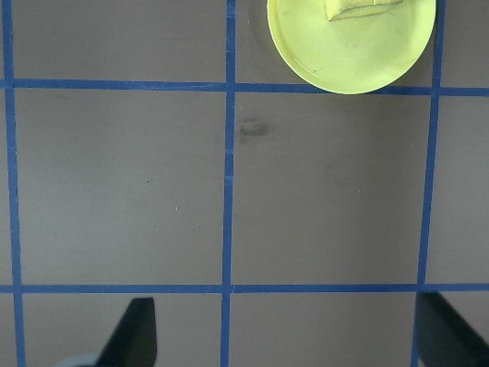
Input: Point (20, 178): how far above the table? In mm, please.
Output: 0 millimeters
